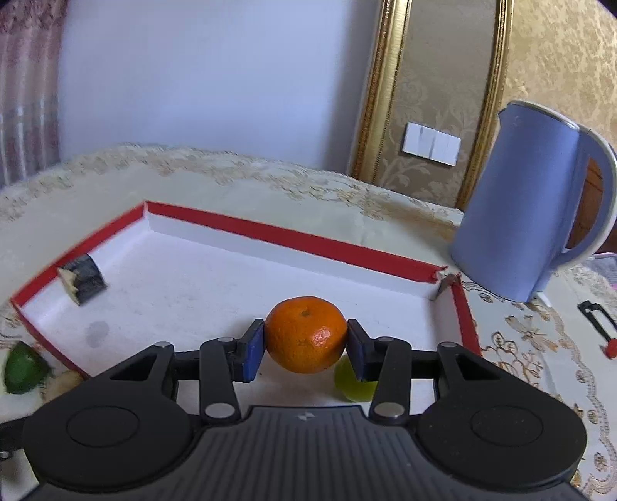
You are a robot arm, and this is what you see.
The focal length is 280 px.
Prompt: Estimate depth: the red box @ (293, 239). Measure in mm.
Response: roughly 257mm

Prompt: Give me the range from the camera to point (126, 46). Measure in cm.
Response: roughly 66.1cm

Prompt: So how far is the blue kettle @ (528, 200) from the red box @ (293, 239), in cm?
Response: roughly 25.6cm

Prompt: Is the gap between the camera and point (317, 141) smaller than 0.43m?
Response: no

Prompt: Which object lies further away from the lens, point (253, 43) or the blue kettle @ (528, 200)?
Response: point (253, 43)

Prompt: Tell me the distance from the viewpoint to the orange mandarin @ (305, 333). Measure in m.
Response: roughly 0.121m

